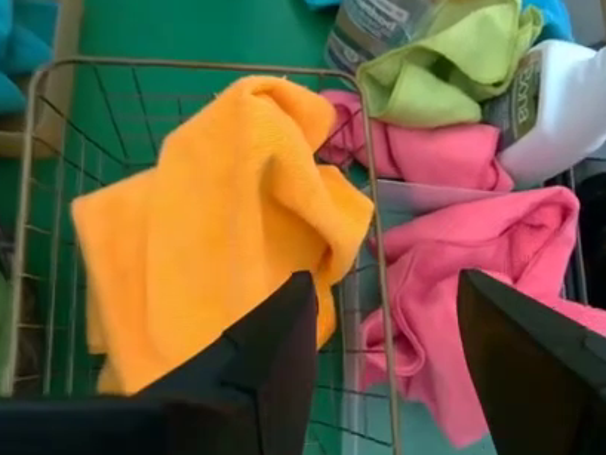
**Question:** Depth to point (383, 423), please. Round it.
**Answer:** 38 cm from the camera.

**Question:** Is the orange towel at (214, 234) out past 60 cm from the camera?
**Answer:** No

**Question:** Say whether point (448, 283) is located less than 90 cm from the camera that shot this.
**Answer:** Yes

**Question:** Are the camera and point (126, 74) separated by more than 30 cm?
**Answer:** Yes

